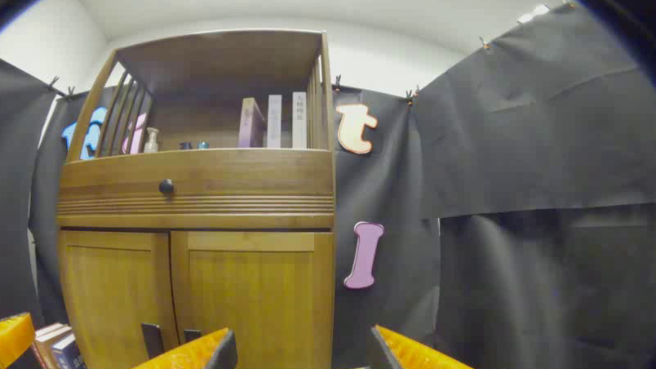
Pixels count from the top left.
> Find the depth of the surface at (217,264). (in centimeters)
approximately 36.9 cm
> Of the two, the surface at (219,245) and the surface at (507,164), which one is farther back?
the surface at (507,164)
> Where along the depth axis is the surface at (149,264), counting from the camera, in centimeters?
approximately 34.2 cm
